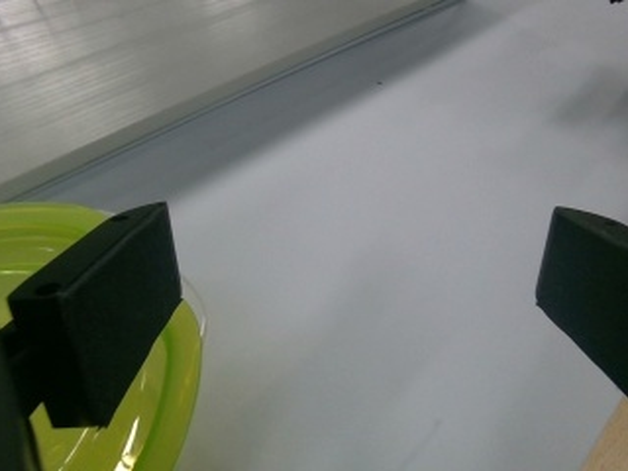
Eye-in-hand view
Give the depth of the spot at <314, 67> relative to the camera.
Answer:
Approx. 280 millimeters.
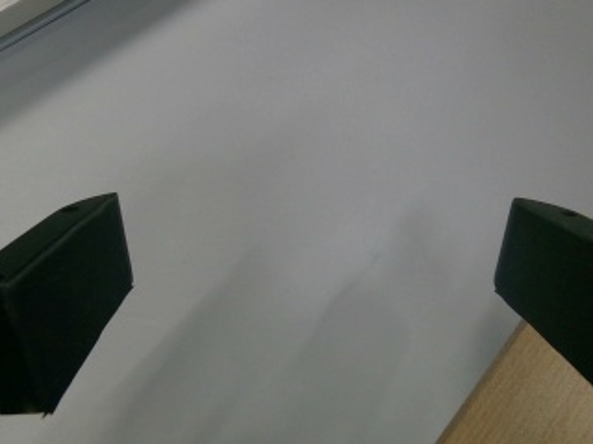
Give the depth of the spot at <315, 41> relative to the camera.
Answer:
Approx. 185 millimeters.
